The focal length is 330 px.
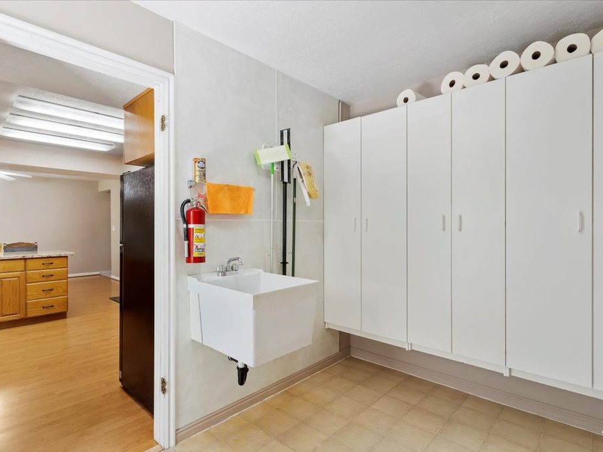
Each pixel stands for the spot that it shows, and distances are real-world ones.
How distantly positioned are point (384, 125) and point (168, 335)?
2175mm

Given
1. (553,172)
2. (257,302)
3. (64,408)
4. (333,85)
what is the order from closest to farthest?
1. (257,302)
2. (553,172)
3. (64,408)
4. (333,85)

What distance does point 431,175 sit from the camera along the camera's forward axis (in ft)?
7.93

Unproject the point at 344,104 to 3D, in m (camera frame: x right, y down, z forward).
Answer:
(0.43, -1.22, 3.34)

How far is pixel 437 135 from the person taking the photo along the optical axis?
2.38 metres

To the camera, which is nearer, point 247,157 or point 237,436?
point 237,436

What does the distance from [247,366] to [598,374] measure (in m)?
1.93

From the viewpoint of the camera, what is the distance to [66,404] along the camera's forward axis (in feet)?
7.79

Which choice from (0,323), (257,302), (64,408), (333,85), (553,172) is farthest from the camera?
(0,323)

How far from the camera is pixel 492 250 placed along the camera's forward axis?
217 cm

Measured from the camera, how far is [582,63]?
1.86m

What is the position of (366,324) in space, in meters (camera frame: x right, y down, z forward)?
(0.54, 0.82, 2.76)

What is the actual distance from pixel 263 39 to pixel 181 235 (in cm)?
140

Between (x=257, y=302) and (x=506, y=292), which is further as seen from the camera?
(x=506, y=292)

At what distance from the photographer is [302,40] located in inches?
86.5

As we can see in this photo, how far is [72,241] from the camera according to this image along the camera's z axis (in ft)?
26.3

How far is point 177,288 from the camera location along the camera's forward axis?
78.5 inches

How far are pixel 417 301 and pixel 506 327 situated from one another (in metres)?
0.57

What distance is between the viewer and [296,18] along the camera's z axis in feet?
6.45

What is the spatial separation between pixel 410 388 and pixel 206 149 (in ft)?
7.95

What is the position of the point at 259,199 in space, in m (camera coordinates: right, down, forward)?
(-0.33, -0.20, 2.53)

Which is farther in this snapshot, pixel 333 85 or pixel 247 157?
pixel 333 85

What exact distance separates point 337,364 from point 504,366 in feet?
4.78
